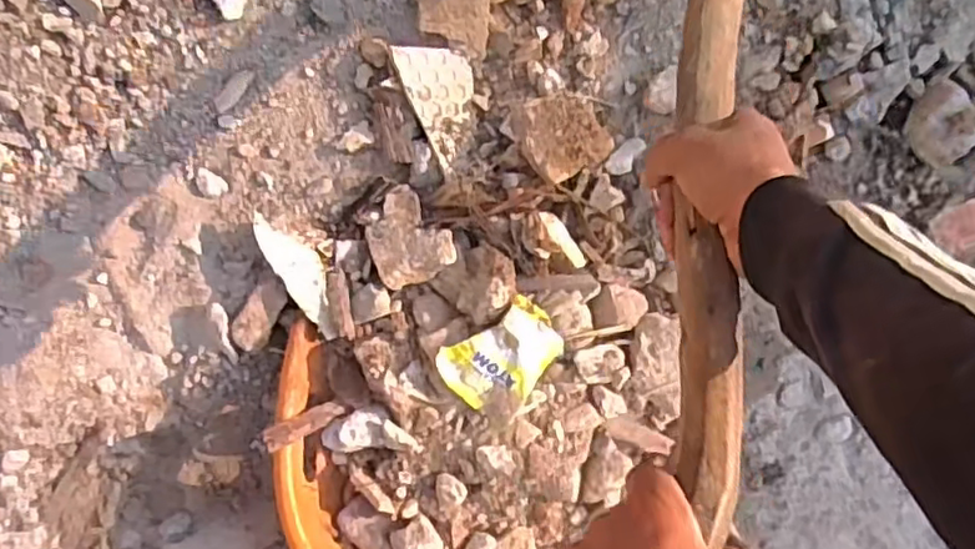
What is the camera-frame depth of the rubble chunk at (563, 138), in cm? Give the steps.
Edges: (533, 99), (572, 177)
True span across the view ≈ 8.9 cm
Span in pixels = √((572 - 533)² + (177 - 99)²) = 87 px
Focal length ≈ 760 px
Depth = focal length × true span / span in pixels = 760 × 8.9 / 87 = 77.7 cm
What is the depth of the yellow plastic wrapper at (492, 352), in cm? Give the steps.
Edges: (447, 387), (548, 316)
True span across the view ≈ 12.0 cm
Span in pixels = √((548 - 447)² + (387 - 316)²) = 123 px
Depth = focal length × true span / span in pixels = 760 × 12.0 / 123 = 74.1 cm
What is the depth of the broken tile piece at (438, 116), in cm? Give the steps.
Edges: (399, 46), (459, 174)
True span across the view ≈ 14.4 cm
Span in pixels = √((459 - 399)² + (174 - 46)²) = 141 px
Depth = focal length × true span / span in pixels = 760 × 14.4 / 141 = 77.6 cm
